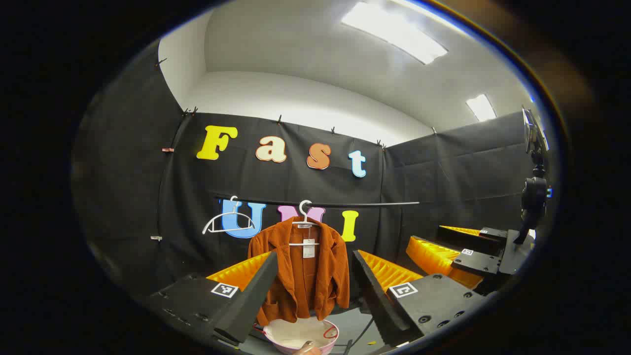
Q: What is the depth value of the rail at x=365, y=204, in mm?
A: 523
Q: Give the 3D distance separating the rail at x=365, y=204 and the surface at x=328, y=80. Measure in mm.
A: 2565
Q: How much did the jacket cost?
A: The photo doesn't show what the jacket cost, so I can't tell.
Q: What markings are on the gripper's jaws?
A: Each jaw has a square black-and-white marker on it.
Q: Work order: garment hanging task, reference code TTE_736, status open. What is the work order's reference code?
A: The work order's reference code is TTE_736.
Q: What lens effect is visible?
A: Fisheye distortion with dark edges
Q: Depth-wise, which is further back, the rust jacket at x=299, y=268 or the surface at x=373, y=121?
A: surface at x=373, y=121
